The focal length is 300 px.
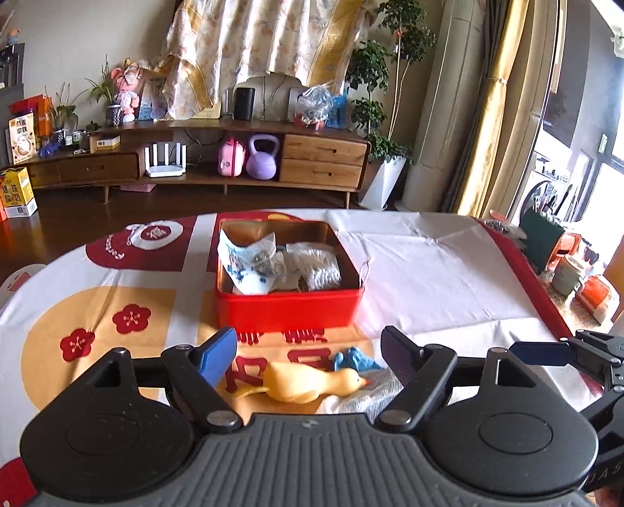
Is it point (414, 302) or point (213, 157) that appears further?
point (213, 157)

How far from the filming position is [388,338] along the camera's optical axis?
124 mm

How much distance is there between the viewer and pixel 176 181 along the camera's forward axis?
1549mm

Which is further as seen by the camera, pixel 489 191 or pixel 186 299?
pixel 489 191

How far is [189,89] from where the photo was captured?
1.438 m

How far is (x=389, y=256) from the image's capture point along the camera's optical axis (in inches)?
21.55

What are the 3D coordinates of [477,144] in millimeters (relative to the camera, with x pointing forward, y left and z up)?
(1460, -976, 648)

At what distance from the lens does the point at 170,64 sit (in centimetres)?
130.8

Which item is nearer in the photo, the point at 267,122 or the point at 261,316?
the point at 261,316

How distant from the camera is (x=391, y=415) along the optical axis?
0.060 metres

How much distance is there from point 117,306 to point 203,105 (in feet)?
5.144

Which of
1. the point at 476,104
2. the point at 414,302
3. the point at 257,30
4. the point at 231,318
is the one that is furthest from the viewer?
the point at 476,104

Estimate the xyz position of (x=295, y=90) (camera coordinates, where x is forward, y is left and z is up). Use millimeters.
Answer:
(1668, 105, 1031)

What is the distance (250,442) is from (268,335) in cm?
30.3

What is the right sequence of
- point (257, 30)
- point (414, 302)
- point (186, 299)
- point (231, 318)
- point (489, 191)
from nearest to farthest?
point (231, 318)
point (186, 299)
point (414, 302)
point (257, 30)
point (489, 191)

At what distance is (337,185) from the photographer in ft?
5.753

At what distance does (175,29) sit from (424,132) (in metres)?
1.644

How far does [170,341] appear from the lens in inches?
11.96

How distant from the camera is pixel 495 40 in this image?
114.0 centimetres

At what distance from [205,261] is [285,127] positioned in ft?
4.495

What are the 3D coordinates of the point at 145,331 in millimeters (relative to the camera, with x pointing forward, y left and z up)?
(308, 201, -93)

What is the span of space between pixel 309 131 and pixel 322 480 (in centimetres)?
171.6

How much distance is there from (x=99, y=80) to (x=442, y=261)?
209.3 centimetres
